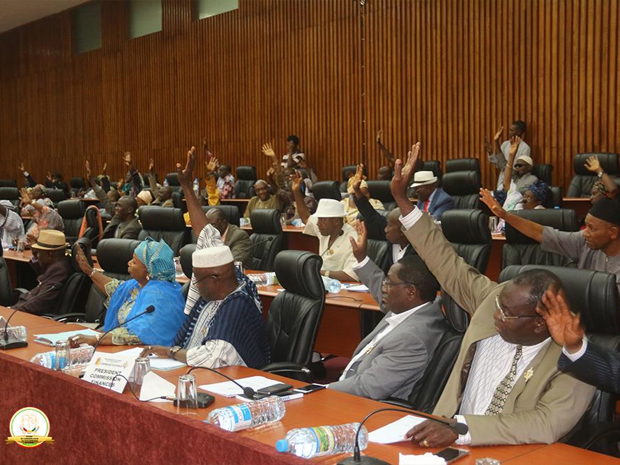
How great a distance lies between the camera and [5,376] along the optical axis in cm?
300

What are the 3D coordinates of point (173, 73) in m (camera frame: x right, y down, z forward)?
(-3.02, -3.51, 15.87)

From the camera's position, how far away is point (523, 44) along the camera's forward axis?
10.3 m

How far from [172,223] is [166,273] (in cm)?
333

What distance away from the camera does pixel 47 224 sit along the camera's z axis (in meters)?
8.89

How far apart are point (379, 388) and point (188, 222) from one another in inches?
264

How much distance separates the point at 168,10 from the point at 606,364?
49.3ft

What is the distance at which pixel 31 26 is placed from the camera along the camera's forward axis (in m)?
19.6

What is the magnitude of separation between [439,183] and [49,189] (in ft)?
28.1

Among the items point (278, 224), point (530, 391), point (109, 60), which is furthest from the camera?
point (109, 60)

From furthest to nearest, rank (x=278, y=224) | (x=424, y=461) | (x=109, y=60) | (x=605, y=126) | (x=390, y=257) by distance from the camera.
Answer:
(x=109, y=60) → (x=605, y=126) → (x=278, y=224) → (x=390, y=257) → (x=424, y=461)

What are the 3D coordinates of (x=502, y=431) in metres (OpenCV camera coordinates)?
(0.62, 0.64, 2.31)

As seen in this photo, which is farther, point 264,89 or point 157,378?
point 264,89

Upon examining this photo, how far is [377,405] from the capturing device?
277 cm

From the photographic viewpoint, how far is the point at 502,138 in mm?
10572

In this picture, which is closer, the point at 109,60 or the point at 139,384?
the point at 139,384

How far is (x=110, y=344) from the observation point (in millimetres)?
3908

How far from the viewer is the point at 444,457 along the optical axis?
214 cm

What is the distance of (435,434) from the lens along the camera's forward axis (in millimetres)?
2240

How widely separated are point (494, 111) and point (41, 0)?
482 inches

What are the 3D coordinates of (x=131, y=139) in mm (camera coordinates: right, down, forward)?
(-4241, -2219, 17060)

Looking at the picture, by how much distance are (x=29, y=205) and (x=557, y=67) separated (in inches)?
315

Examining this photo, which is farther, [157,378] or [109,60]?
[109,60]
